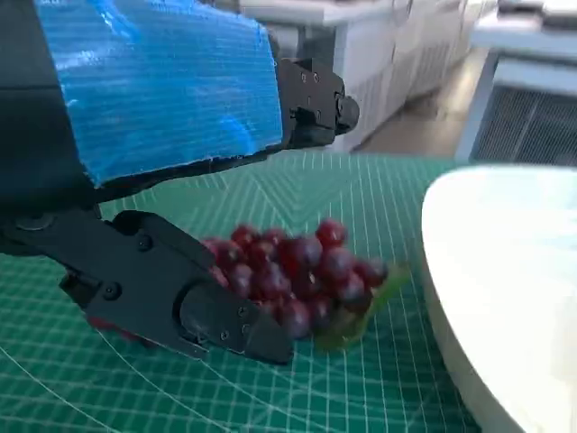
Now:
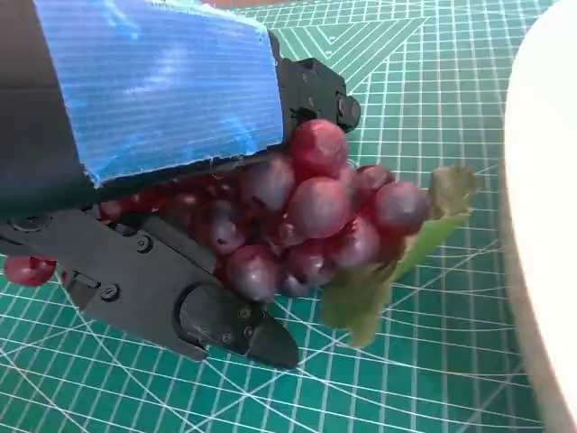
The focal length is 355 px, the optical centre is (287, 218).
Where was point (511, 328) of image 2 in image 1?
[434, 359]
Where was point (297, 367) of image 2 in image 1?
[306, 388]
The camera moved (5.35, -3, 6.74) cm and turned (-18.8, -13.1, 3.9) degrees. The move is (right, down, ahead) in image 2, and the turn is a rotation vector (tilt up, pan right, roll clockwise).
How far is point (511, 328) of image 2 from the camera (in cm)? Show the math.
Same point in image 1: (434, 359)
Lens distortion: small
With the camera's turn undone = (434, 359) rotated by (18.8, 13.1, -3.9) degrees = (532, 232)
Disparity in y = 232 - 328 = -96 px
Pixels from centre = 232 - 218 = 14 px
Depth = (focal length · move down - pixels from centre · move ahead) / disparity = (355 · (-3) - 14 · 6.74) / (-96) = (-1065 - 94.36) / (-96) = -1159.36 / (-96) = 12.1 cm
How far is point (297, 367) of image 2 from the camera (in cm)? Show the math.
Same point in image 1: (306, 388)
Lens distortion: small
With the camera's turn undone = (306, 388) rotated by (18.8, 13.1, -3.9) degrees = (392, 260)
Disparity in y = 260 - 367 = -107 px
Pixels from centre = 260 - 218 = 42 px
Depth = (focal length · move down - pixels from centre · move ahead) / disparity = (355 · (-3) - 42 · 6.74) / (-107) = (-1065 - 283.08) / (-107) = -1348.08 / (-107) = 12.6 cm
